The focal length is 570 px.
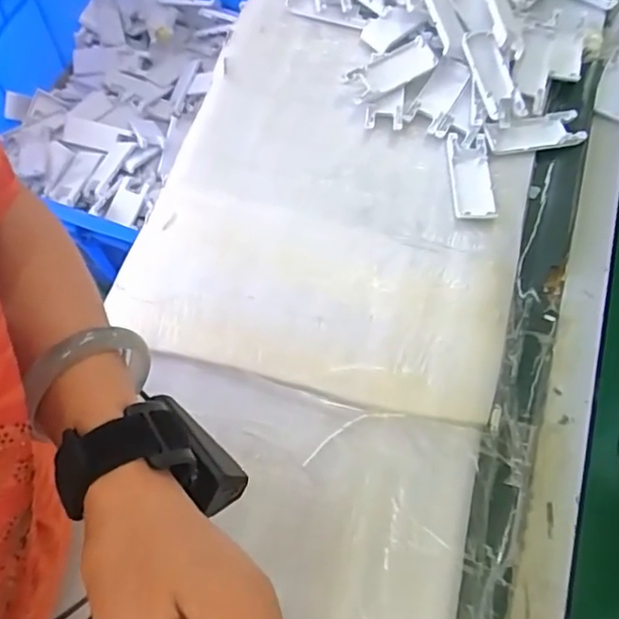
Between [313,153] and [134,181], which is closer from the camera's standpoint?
[313,153]

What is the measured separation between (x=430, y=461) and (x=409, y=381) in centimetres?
7.0

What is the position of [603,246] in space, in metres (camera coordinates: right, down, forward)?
(0.301, -0.064, 0.586)

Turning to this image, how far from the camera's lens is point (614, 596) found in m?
0.459

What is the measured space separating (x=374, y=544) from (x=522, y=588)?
12.2cm

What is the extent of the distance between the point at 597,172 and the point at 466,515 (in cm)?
40.0

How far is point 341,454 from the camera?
484 millimetres

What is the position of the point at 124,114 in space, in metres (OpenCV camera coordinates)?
(-0.282, -0.299, 0.873)

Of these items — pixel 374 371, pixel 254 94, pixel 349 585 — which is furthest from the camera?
pixel 254 94

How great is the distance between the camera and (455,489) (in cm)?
47.5

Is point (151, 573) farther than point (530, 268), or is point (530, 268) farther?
point (530, 268)

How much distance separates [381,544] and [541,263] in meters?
0.309

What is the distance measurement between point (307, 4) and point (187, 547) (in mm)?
639

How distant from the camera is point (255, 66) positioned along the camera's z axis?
645 mm

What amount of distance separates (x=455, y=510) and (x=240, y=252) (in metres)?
0.297

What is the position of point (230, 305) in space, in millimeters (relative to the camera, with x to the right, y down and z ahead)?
(-72, -4, 521)

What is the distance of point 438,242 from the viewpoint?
1.852 ft

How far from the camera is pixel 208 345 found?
50.7 cm

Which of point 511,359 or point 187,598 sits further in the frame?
point 511,359

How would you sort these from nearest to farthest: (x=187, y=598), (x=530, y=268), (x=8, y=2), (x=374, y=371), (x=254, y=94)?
(x=187, y=598), (x=374, y=371), (x=530, y=268), (x=254, y=94), (x=8, y=2)

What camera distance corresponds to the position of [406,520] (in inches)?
18.30

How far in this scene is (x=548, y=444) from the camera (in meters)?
0.500

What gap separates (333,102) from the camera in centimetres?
62.9
